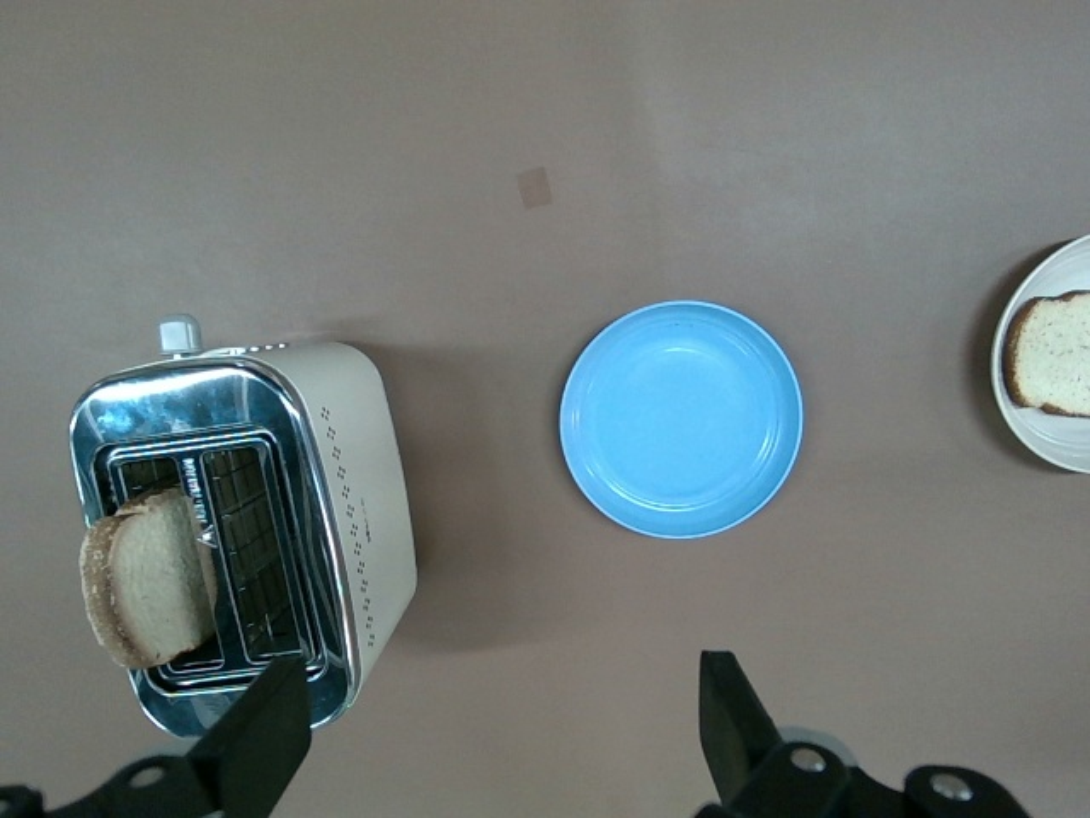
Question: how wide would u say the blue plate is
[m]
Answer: approx. 0.200 m

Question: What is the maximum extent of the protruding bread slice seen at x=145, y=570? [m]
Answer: approx. 0.096 m

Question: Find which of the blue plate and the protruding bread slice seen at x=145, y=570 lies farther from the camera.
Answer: the blue plate

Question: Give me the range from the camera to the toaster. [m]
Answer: approx. 0.391 m

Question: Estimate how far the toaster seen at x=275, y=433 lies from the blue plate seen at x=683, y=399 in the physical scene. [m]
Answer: approx. 0.321 m

